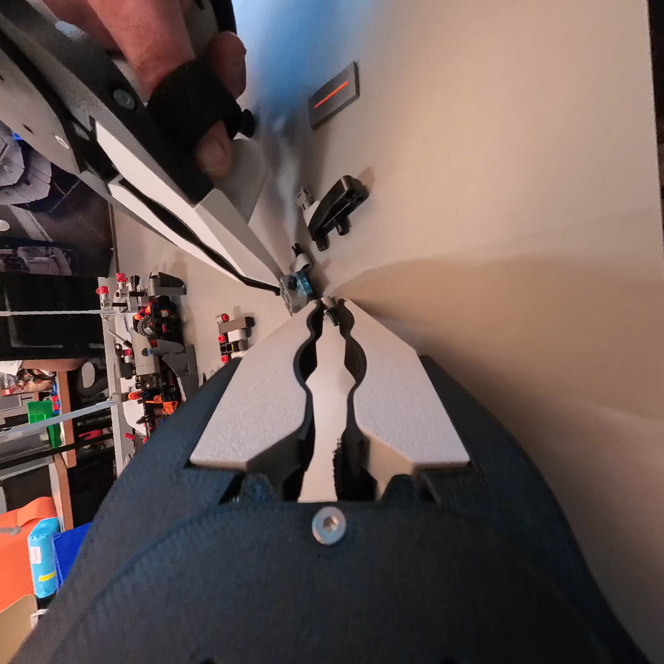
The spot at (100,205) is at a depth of 47.1 cm.
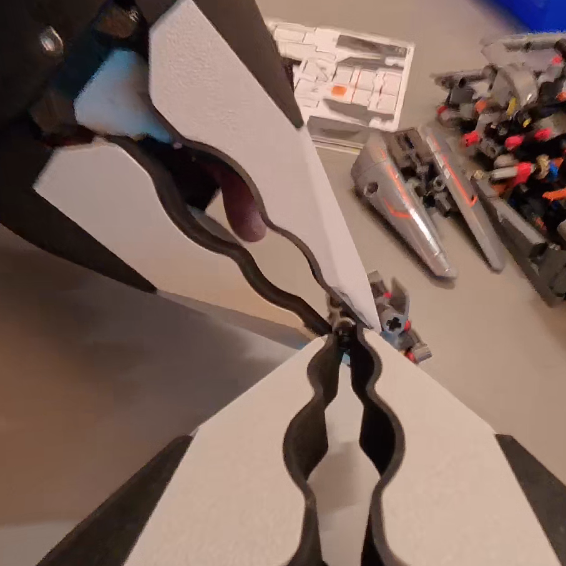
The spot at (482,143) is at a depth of 33.4 cm.
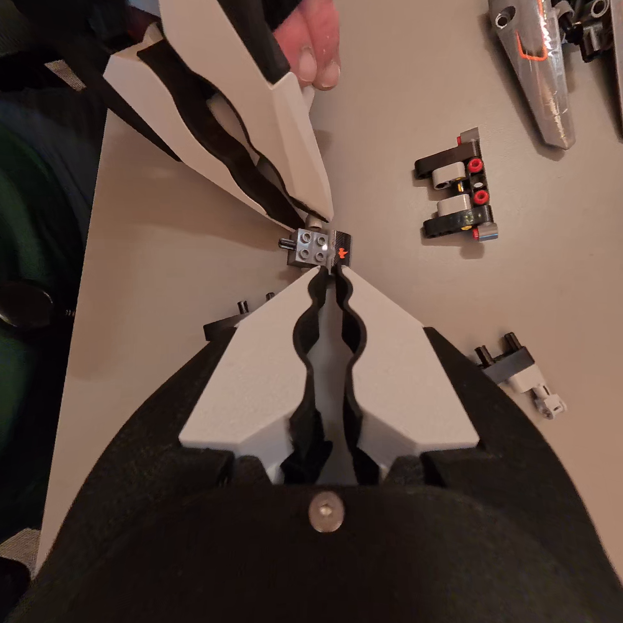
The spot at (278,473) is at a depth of 15.6 cm.
